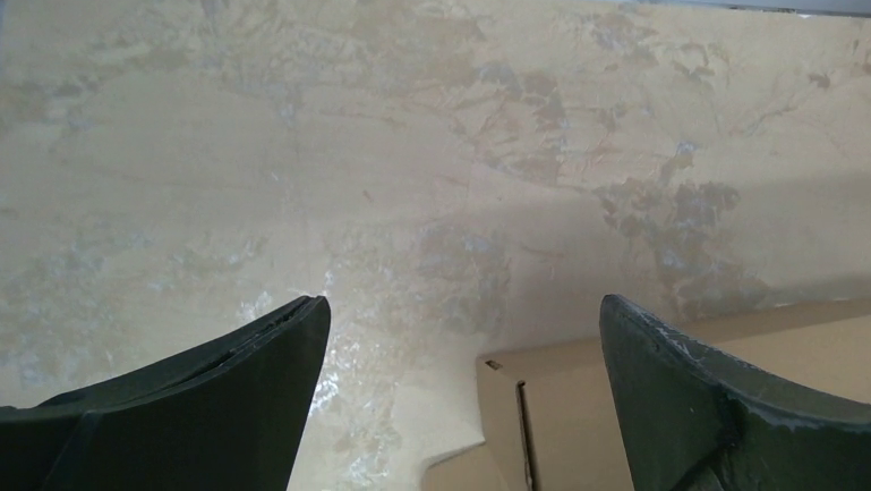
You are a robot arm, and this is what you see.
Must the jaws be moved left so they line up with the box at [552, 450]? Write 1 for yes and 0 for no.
0
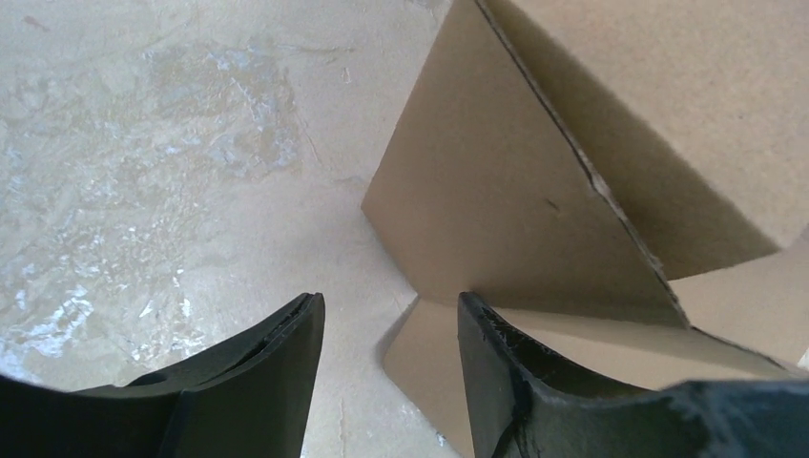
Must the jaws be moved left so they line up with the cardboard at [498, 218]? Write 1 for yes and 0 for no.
0
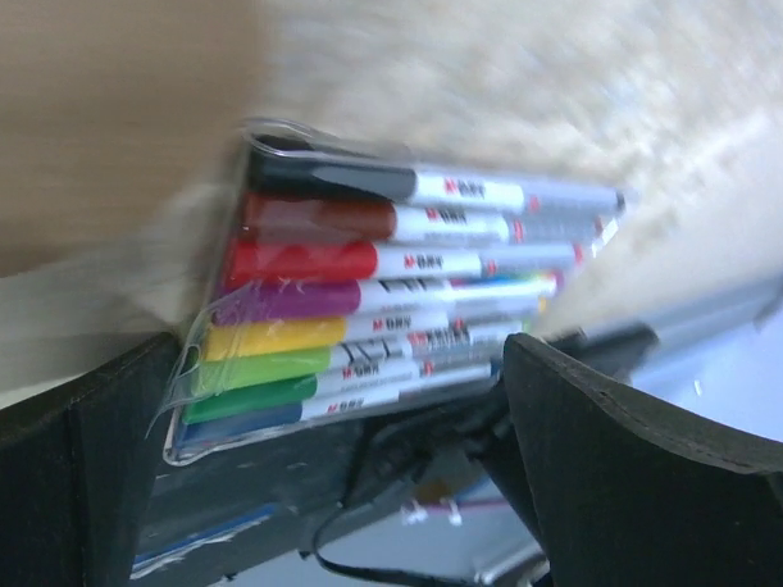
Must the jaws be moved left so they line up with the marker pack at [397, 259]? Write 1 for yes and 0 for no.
0
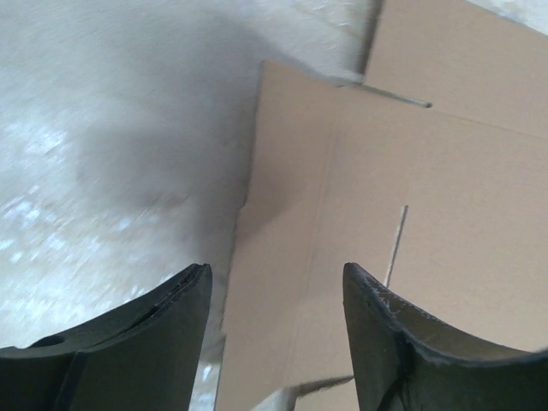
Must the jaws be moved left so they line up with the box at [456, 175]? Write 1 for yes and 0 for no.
0
